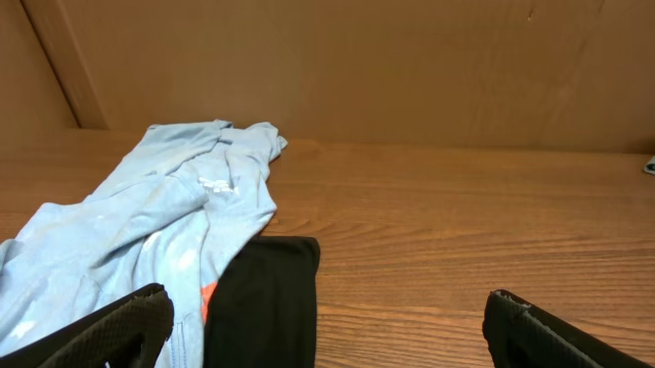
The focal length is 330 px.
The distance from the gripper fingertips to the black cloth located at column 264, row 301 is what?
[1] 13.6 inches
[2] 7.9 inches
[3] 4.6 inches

2

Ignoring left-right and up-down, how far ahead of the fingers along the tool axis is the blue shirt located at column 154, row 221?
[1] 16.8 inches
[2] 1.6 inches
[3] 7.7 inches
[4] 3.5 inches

3

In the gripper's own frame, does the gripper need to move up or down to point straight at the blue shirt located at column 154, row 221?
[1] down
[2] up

1

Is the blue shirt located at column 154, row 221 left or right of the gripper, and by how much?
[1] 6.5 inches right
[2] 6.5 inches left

2

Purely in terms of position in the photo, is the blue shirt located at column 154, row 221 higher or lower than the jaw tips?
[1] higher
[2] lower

1

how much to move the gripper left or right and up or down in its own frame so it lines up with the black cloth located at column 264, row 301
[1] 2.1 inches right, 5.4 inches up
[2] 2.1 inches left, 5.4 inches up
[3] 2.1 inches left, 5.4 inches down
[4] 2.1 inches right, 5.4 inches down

3

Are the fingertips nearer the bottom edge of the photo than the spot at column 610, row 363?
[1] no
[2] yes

1

